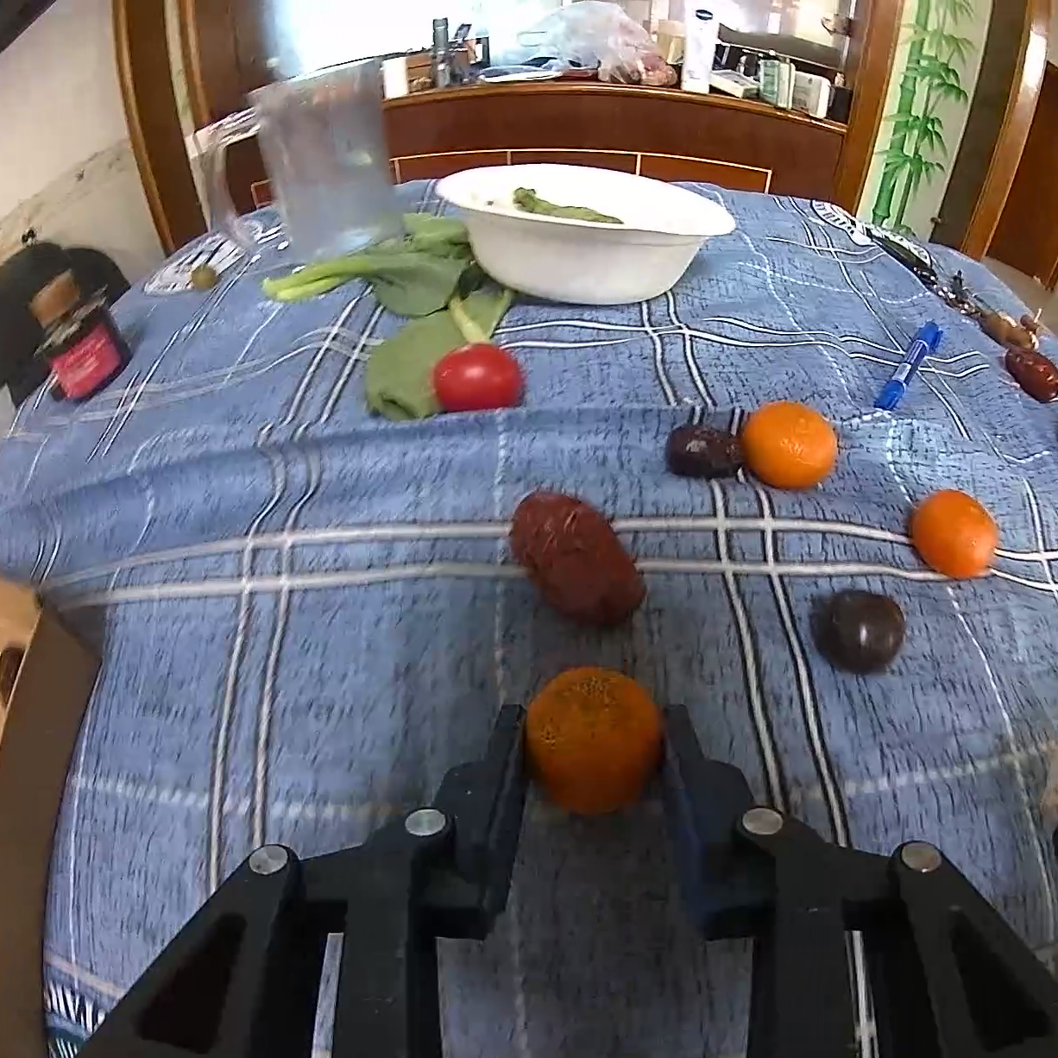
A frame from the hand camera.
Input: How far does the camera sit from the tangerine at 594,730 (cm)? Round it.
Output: Roughly 10 cm.
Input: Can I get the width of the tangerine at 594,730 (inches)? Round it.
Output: Maybe 1 in.
